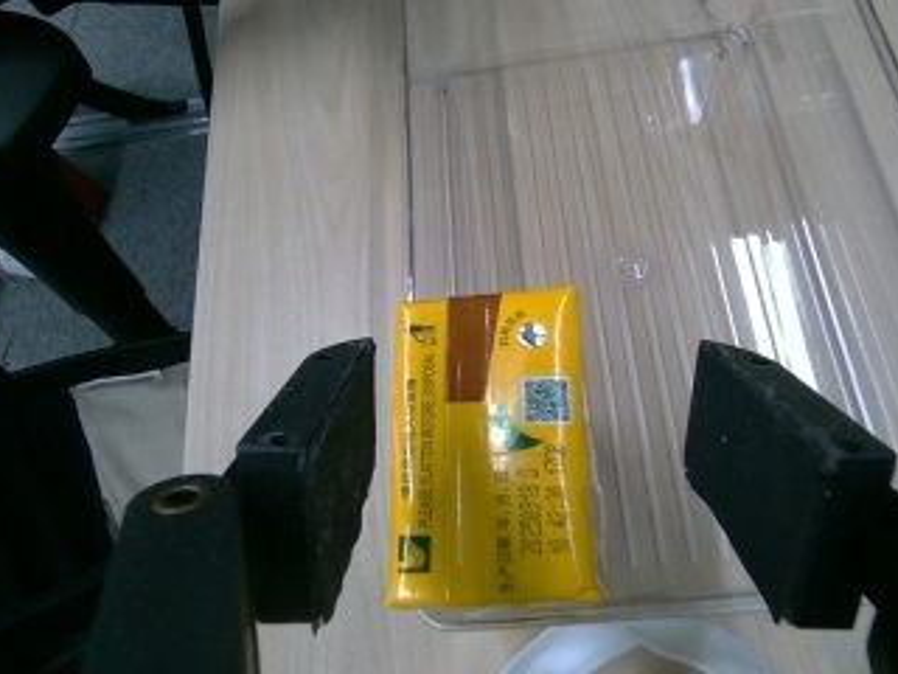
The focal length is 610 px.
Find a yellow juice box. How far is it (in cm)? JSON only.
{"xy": [492, 487], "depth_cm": 11.6}
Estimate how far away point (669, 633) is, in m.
0.168
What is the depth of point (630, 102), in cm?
28.7
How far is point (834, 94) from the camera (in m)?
0.273
